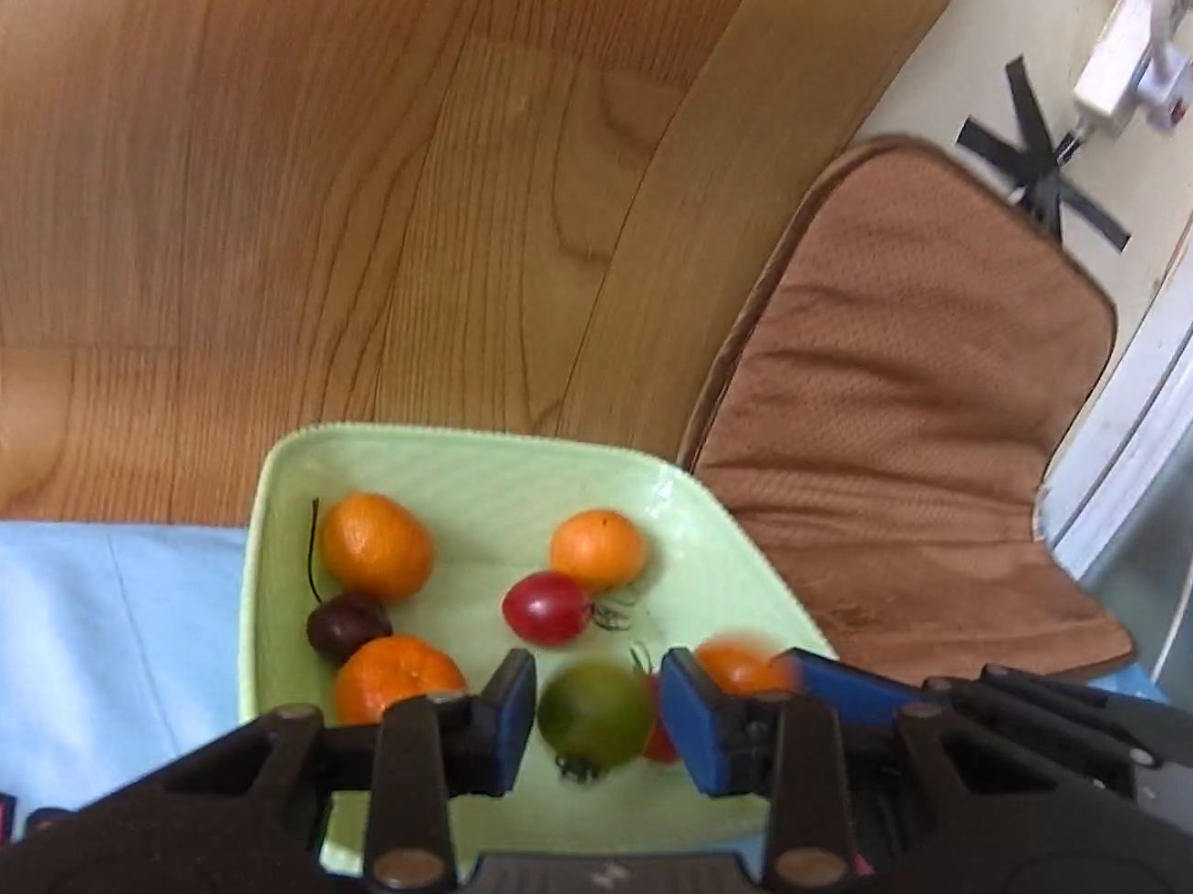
An arrow drawn on the photo from the red tomato at (544, 606) to the dark cherry at (347, 626) points which way horizontally, left or right?
a: left
b: right
a: left

Would turning the camera to the left make the brown cushion at (912, 447) drift toward the edge of the frame?
a: yes
b: no
a: yes

